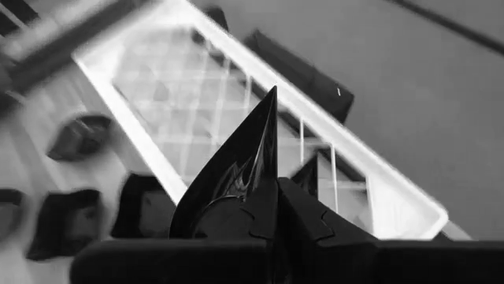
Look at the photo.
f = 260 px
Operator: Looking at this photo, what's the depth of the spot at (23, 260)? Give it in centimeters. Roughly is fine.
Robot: 35 cm
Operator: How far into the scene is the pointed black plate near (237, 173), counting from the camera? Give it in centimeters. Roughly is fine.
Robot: 12 cm
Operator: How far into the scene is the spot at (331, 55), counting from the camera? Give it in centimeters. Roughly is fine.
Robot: 138 cm
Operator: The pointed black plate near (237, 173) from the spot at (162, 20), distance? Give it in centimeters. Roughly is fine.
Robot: 25 cm
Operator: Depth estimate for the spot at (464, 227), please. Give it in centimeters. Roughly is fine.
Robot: 101 cm
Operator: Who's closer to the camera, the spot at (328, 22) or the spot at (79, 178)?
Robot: The spot at (79, 178)
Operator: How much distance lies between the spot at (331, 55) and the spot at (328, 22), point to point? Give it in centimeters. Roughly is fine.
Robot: 25 cm
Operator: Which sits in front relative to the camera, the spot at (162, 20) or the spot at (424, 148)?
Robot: The spot at (162, 20)
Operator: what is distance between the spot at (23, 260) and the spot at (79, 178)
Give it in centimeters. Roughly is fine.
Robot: 12 cm
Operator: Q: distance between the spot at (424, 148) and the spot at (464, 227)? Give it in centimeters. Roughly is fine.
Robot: 35 cm
